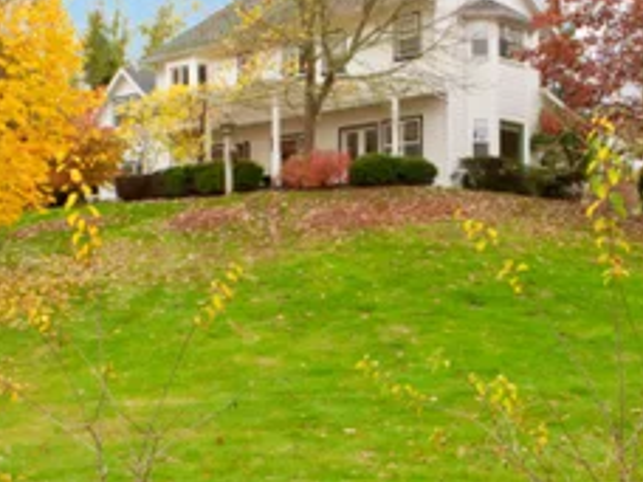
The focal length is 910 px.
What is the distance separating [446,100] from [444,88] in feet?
2.53

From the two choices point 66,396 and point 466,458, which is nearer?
point 466,458

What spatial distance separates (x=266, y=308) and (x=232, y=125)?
60.8ft

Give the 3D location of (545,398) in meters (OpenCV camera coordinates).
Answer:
(2.56, 1.81, 10.38)

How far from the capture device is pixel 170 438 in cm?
864

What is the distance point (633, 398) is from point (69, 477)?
21.4 ft

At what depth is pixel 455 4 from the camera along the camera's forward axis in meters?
28.3

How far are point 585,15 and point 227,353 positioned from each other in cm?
1362

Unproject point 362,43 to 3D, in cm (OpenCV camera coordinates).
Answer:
(108, -522, 2437)

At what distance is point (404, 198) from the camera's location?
22207 millimetres

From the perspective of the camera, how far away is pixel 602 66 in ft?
70.0

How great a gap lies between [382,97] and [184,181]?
658 centimetres

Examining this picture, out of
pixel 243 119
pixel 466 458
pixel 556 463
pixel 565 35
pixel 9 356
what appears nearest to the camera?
pixel 556 463

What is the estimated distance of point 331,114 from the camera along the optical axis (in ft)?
104

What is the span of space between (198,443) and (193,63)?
2759 centimetres

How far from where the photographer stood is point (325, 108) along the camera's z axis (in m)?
30.8

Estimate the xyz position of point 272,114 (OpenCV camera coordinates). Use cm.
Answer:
(-170, -433, 3144)

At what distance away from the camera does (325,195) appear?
2307cm

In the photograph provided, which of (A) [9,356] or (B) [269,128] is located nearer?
(A) [9,356]

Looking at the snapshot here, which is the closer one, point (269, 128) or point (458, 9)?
point (458, 9)

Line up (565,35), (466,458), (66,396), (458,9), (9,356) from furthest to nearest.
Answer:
(458,9)
(565,35)
(9,356)
(66,396)
(466,458)

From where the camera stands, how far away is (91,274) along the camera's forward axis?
17.2m

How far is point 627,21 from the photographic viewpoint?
20971 mm
